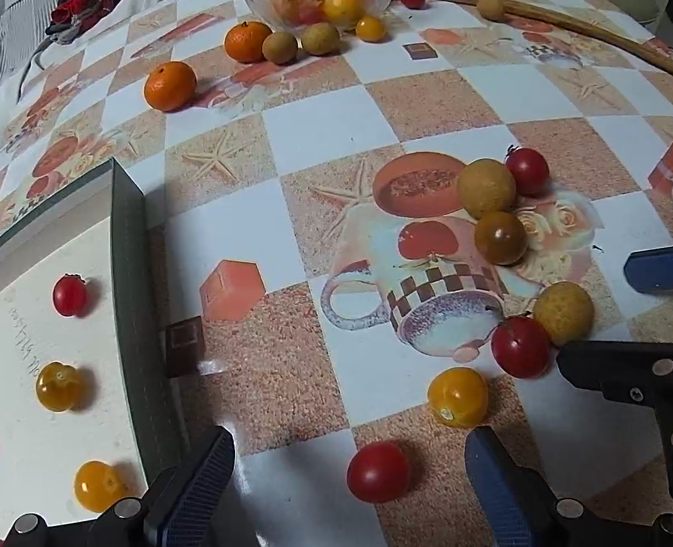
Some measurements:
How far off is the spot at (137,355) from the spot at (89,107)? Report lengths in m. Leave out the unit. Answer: 0.285
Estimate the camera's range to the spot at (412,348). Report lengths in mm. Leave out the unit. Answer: 144
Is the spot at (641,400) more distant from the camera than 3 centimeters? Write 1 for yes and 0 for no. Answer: 1
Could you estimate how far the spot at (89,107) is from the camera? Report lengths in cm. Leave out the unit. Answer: 27.9
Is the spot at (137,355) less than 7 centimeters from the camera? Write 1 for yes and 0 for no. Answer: 0
